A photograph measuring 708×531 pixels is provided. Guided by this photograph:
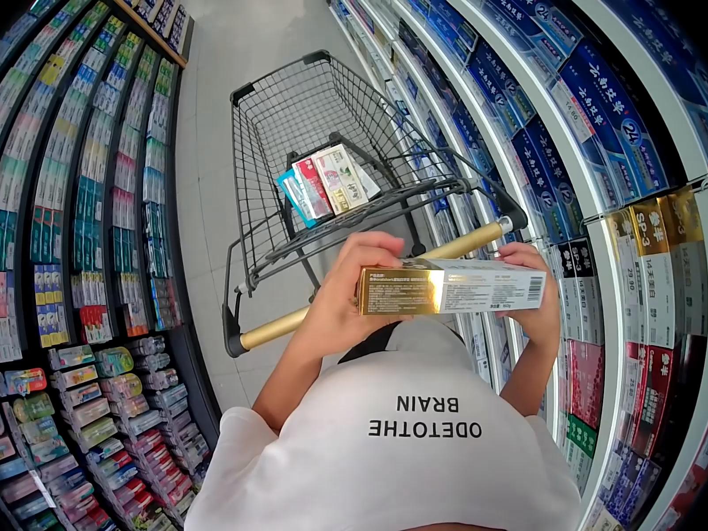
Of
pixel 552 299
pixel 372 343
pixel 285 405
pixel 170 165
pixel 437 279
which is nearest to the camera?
pixel 437 279

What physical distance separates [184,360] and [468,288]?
1.579 meters

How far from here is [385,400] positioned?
21.2 centimetres

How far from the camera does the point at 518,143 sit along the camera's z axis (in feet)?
1.506

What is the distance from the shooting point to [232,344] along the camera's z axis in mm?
379

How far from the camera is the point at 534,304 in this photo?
244 millimetres

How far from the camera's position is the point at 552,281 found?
0.247m

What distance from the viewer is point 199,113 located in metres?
1.562

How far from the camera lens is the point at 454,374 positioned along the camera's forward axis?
0.778 feet

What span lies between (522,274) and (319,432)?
237mm

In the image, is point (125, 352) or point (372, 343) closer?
point (372, 343)

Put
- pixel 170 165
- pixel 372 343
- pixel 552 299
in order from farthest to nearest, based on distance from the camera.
1. pixel 170 165
2. pixel 372 343
3. pixel 552 299

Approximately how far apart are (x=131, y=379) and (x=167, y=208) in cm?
105.3

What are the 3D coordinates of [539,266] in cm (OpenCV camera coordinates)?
(20.4, -0.1, 24.9)

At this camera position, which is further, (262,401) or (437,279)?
(262,401)

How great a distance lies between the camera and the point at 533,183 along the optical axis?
0.460 m

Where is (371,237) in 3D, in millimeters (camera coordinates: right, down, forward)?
(16, -25, 247)

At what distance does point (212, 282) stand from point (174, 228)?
459 millimetres

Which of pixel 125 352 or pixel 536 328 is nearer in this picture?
pixel 536 328

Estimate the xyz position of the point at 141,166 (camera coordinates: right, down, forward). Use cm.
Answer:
(-127.5, -61.9, 119.3)

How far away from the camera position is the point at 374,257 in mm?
220

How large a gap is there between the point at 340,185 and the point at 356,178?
5.9 cm

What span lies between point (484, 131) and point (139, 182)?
169.7 centimetres
